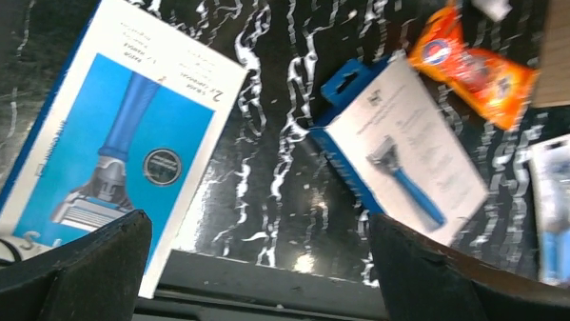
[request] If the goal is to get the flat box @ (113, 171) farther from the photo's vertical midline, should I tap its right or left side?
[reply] Right.
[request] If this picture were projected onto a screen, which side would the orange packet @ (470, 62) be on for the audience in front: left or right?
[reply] Right.
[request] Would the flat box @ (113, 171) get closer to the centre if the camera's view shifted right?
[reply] No.
